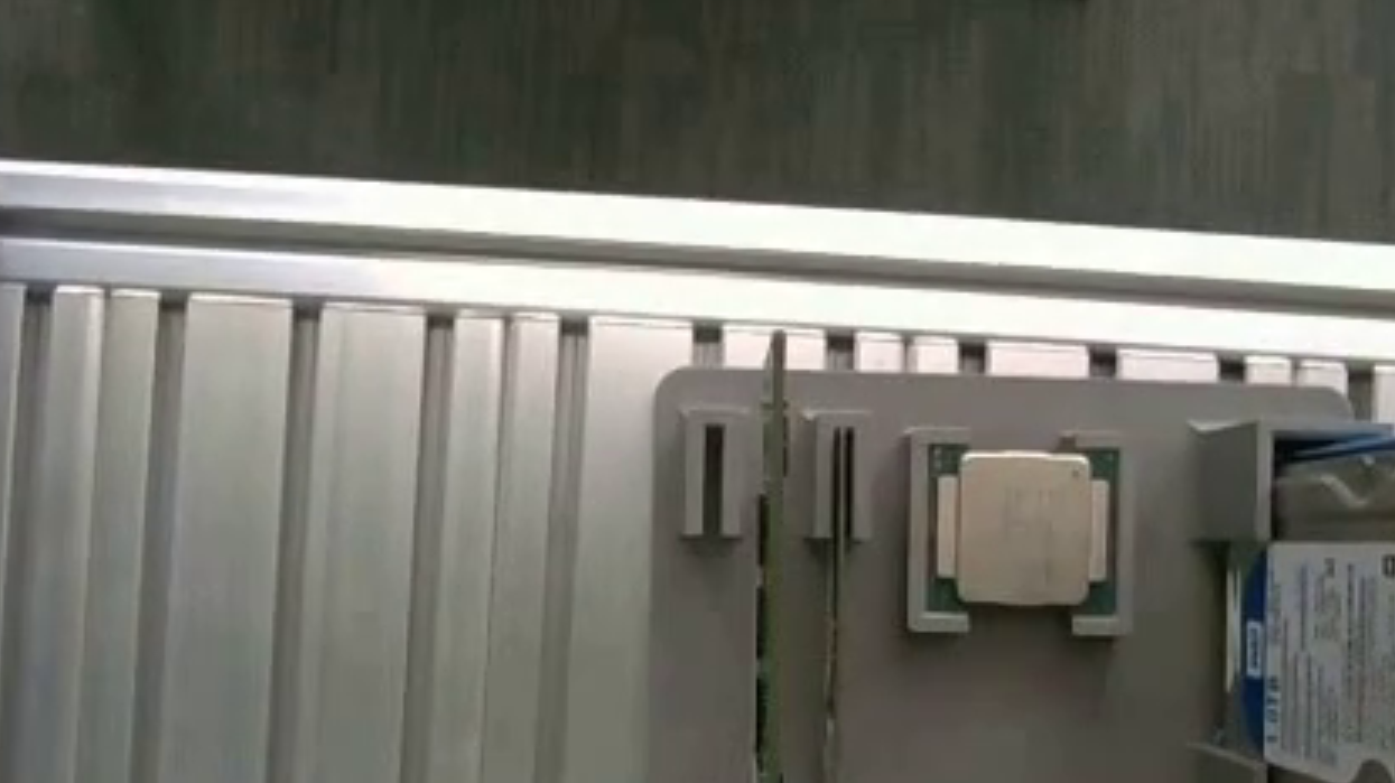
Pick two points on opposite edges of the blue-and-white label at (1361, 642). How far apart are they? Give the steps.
Physical span ≈ 5.5 cm
Opposite edges: (1359, 776), (1364, 541)
Apparent span = √((1364 - 1359)² + (776 - 541)²) = 235 px
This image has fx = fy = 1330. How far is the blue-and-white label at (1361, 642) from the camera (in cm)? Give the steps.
Depth = focal length · physical span / apparent span = 1330 · 5.5 / 235 = 31.1 cm
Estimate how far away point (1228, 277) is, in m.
0.40
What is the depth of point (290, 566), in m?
0.39
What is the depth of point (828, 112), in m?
1.24
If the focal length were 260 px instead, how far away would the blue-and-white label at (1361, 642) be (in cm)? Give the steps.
Depth = focal length · physical span / apparent span = 260 · 5.5 / 235 = 6.1 cm
